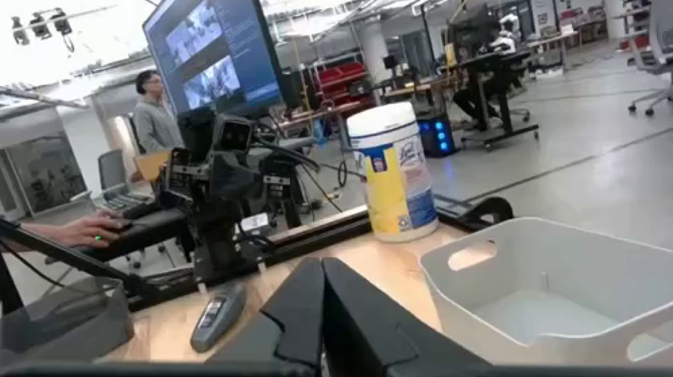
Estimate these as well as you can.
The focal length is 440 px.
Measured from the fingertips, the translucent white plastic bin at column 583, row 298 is 41.3cm away.
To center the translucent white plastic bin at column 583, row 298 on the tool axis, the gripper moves 27.5cm to the right and 17.4cm down.
